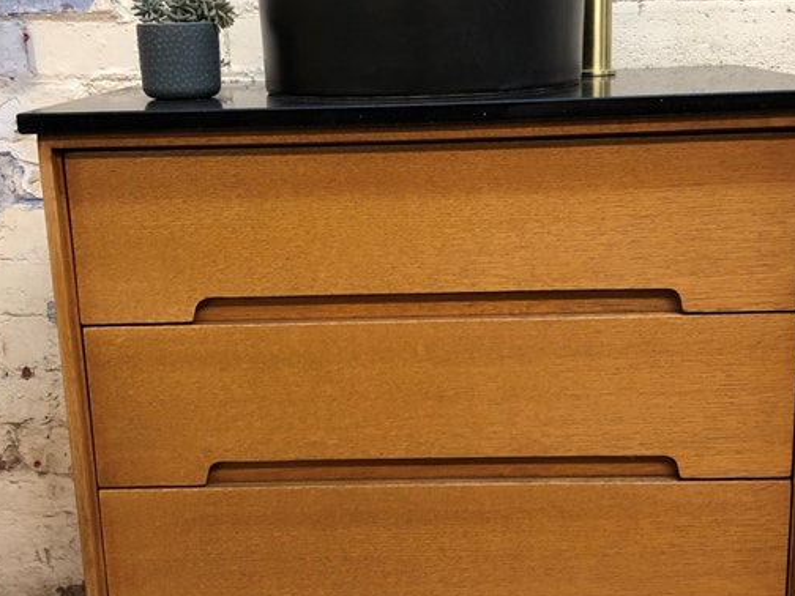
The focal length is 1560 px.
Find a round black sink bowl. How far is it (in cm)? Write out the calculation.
Pixel: (423, 35)
Endpoints: (262, 41), (581, 29)
Size in pixels = sqrt((581 - 262)^2 + (41 - 29)^2) = 319 px
Real size: about 34.2 cm
Depth = focal length * real size / size in pixels = 1560 * 34.2 / 319 = 167.2 cm
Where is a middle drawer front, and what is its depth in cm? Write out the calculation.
Pixel: (444, 390)
Endpoints: (90, 402), (791, 383)
Size in pixels = sqrt((791 - 90)^2 + (402 - 383)^2) = 701 px
Real size: about 76.2 cm
Depth = focal length * real size / size in pixels = 1560 * 76.2 / 701 = 169.6 cm
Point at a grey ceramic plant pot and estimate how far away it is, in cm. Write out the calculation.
Pixel: (179, 60)
Endpoints: (136, 43), (220, 74)
Size in pixels = sqrt((220 - 136)^2 + (74 - 43)^2) = 90 px
Real size: about 9.9 cm
Depth = focal length * real size / size in pixels = 1560 * 9.9 / 90 = 171.6 cm
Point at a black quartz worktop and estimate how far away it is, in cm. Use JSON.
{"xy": [453, 111], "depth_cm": 160.1}
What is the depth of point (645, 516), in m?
1.724
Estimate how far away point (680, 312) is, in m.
1.675
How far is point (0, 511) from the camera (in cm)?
230.1
